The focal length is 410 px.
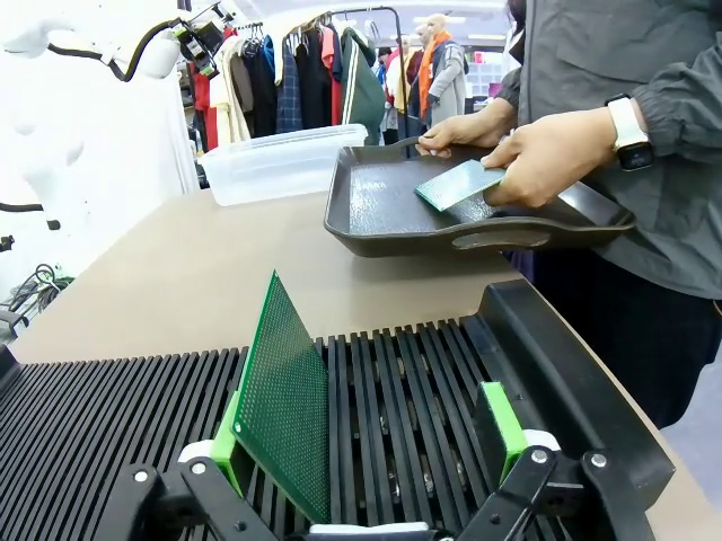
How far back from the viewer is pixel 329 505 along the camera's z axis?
167 millimetres

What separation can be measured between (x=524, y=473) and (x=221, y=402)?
0.195m

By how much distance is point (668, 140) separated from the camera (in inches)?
10.12

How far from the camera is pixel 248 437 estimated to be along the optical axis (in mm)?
126

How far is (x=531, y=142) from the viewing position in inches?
13.14

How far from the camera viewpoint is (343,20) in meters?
1.765

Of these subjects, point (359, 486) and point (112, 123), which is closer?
point (359, 486)

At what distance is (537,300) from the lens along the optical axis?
0.251m

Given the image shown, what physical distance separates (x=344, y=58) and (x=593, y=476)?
1947 millimetres

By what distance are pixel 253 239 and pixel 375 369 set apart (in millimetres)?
365

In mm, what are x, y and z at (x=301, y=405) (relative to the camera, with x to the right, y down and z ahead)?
(-29, 59, 187)

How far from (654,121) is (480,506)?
32.0 centimetres

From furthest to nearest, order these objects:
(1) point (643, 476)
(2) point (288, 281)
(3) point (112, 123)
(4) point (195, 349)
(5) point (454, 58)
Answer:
(5) point (454, 58) > (3) point (112, 123) > (2) point (288, 281) > (4) point (195, 349) > (1) point (643, 476)

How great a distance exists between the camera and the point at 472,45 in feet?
24.540

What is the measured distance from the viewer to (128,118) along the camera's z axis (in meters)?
1.628

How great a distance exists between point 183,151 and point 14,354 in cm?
198.0

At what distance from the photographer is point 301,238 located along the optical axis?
0.541m

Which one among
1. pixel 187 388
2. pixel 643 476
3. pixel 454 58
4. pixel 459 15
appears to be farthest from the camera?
pixel 459 15

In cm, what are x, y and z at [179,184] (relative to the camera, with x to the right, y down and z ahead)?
(-97.1, -51.6, 198.0)

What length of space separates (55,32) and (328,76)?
4.143 feet

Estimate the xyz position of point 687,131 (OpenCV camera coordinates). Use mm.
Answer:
(265, -122, 238)

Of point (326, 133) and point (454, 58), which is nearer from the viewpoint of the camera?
point (326, 133)

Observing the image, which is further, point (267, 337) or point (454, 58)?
point (454, 58)
